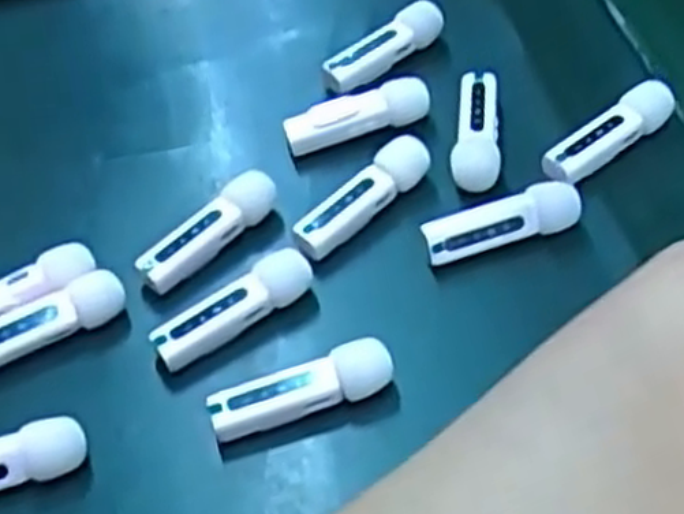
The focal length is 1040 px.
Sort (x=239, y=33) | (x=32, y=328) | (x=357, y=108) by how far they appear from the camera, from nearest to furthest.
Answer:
(x=32, y=328) → (x=357, y=108) → (x=239, y=33)

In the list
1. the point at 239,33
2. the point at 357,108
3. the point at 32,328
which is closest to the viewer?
the point at 32,328

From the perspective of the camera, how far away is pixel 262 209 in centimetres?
42.5

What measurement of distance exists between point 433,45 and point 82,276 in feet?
0.656

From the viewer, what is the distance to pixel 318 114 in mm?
445

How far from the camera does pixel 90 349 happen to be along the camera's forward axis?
0.401 m

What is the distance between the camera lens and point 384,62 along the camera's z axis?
47.9 centimetres

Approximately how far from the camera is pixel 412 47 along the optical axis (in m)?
0.484

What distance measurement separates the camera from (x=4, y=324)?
1.261ft

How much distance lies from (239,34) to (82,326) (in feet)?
0.636

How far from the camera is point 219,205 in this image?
41.3 centimetres

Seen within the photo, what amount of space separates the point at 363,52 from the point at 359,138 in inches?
1.96

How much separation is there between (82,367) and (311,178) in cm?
12.8

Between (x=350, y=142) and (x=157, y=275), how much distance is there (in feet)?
0.343

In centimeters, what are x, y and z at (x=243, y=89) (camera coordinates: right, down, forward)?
(-4.6, -7.9, 49.2)

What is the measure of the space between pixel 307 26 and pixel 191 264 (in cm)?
16.6

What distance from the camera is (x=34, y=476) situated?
351mm

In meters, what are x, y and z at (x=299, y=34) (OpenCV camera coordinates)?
(-0.021, -0.110, 0.516)

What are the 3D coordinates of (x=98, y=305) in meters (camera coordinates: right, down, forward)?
(-0.091, 0.018, 0.394)

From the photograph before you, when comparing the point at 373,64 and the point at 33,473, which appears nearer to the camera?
the point at 33,473

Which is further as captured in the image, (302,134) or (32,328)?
(302,134)

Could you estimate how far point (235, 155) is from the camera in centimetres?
45.7

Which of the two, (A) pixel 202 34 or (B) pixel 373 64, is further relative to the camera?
(A) pixel 202 34
